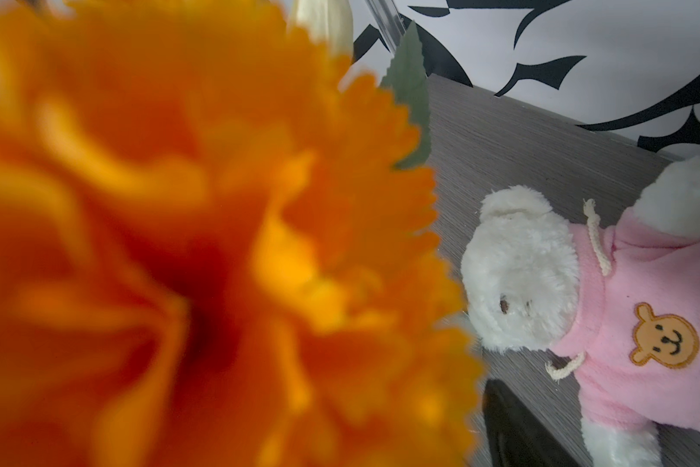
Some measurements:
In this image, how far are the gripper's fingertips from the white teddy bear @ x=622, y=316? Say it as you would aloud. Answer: Nineteen centimetres
